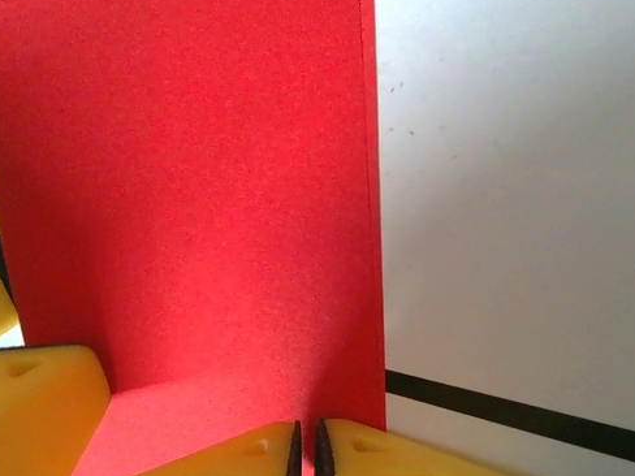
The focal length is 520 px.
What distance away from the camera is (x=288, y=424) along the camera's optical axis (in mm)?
84

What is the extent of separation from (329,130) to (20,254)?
79mm

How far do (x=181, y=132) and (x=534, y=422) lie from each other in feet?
0.228

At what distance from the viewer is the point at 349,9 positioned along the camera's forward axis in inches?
2.80

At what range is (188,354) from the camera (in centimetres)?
10.1

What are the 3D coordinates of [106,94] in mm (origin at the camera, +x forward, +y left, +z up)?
(92, 38, 26)

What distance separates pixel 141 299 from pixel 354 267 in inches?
1.91

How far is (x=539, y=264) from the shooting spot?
2.48 inches

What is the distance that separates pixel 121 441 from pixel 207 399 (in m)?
0.034

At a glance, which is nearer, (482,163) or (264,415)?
(482,163)

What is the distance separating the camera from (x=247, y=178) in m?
0.084

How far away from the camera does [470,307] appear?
2.75 inches

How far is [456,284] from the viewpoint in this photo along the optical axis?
0.232 feet

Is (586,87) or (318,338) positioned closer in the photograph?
(586,87)

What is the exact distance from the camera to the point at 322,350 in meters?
0.085

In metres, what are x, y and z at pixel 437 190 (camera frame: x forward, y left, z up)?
(0.070, -0.016, 0.006)

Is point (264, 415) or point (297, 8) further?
point (264, 415)

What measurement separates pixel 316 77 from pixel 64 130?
0.179ft

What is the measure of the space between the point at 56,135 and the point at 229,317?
0.050 meters

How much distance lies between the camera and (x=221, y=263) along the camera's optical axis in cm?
9.1

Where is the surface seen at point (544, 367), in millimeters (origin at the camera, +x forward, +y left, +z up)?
(65, -29, -16)
